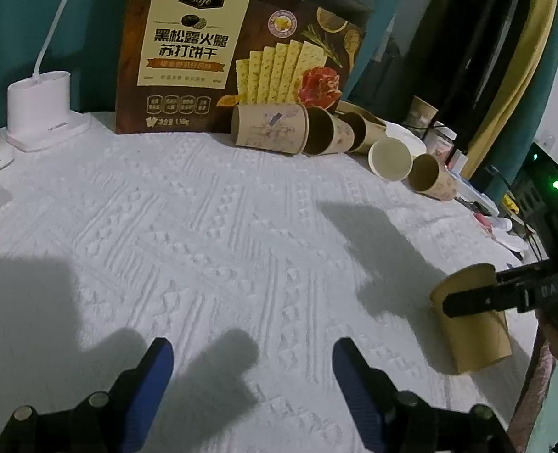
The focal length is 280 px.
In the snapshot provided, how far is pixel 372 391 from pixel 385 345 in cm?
13.4

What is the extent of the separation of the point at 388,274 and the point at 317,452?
0.599ft

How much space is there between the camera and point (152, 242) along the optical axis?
0.633 feet

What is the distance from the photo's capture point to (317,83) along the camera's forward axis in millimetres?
395

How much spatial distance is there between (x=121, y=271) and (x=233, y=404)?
4.40 inches

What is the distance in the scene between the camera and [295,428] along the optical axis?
4.95 inches

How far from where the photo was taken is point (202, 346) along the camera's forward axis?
147mm

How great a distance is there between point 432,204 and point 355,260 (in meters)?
0.296

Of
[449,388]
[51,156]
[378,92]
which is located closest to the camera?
[449,388]

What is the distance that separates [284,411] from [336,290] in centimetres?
10.9

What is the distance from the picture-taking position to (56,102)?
0.819ft

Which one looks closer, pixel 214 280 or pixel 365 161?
pixel 214 280

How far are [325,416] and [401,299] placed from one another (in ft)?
0.459

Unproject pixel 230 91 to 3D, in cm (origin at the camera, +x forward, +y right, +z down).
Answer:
(34.2, -5.9, -18.3)

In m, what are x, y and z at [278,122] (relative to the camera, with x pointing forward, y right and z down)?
(0.336, 0.001, -0.130)

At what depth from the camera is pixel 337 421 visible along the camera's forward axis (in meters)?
0.136

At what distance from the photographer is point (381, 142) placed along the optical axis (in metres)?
0.432

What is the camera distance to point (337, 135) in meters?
0.388

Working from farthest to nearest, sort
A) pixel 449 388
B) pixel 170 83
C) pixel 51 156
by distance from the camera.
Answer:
pixel 170 83, pixel 51 156, pixel 449 388

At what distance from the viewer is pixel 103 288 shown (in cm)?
15.0

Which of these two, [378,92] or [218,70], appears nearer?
[218,70]

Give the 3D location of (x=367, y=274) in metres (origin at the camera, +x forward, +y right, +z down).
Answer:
(0.249, 0.082, 0.042)

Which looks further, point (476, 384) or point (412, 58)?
point (412, 58)
